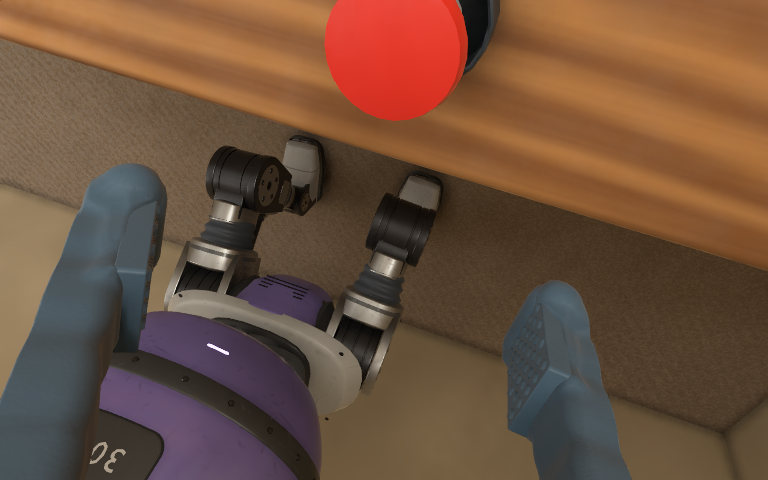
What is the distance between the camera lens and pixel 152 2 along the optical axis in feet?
1.193

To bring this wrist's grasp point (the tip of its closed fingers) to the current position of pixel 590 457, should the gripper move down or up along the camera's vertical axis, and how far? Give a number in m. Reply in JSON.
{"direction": "down", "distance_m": 0.032}

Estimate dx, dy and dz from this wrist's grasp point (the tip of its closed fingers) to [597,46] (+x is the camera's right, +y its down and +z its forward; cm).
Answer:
(14.1, -12.7, 15.8)

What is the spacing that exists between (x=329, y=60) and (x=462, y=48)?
2.55 inches

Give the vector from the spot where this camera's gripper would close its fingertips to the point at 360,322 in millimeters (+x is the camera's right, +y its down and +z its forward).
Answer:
(-36, 149, 766)

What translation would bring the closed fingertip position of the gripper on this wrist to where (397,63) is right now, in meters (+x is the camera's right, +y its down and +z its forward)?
(0.015, -0.090, 0.085)

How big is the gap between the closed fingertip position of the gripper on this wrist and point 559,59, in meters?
0.241

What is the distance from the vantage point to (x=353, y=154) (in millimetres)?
1268

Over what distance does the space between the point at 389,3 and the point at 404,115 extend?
5.2cm

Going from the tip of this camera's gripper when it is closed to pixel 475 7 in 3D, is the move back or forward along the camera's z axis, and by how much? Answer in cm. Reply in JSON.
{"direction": "forward", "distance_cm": 16.2}

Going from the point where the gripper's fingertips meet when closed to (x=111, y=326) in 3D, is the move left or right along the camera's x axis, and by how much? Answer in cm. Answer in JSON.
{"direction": "left", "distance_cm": 3.9}

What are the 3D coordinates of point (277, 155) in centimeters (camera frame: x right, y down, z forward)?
(-30.1, -23.9, 134.2)

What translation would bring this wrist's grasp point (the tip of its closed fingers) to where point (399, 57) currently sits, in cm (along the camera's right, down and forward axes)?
(1.6, -9.2, 8.3)

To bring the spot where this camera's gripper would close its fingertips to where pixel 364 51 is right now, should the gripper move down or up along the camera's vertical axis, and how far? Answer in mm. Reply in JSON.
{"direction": "up", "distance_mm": 96}

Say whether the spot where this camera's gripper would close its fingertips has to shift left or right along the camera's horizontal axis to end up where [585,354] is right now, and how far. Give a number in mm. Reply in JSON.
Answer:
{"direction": "right", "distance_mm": 59}

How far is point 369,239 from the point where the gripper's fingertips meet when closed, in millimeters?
794

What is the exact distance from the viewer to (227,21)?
0.355 metres

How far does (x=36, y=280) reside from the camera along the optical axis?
57.90 inches

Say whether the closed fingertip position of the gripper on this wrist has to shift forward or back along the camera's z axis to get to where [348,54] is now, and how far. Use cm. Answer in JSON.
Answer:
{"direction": "forward", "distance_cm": 9.0}
